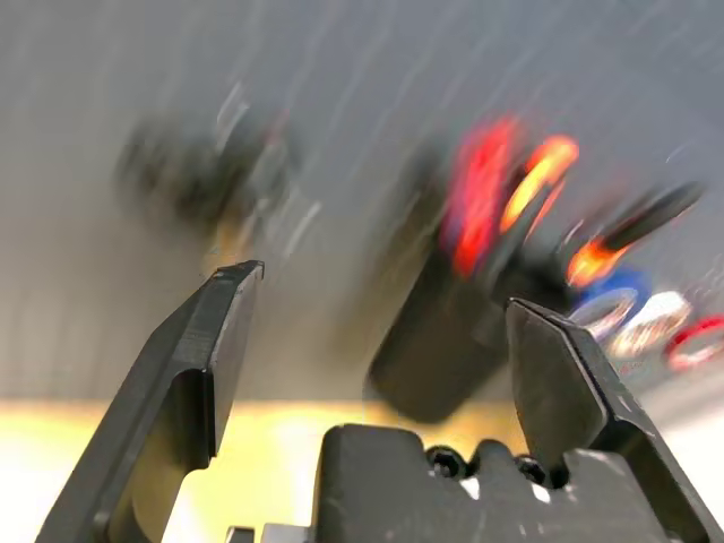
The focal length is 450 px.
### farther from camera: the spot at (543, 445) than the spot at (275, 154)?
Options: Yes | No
No

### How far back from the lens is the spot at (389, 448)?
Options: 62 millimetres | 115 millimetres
62 millimetres

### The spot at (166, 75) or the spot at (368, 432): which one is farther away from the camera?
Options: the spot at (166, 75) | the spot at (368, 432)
the spot at (166, 75)

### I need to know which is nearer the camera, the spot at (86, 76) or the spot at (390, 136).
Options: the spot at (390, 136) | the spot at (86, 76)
the spot at (86, 76)

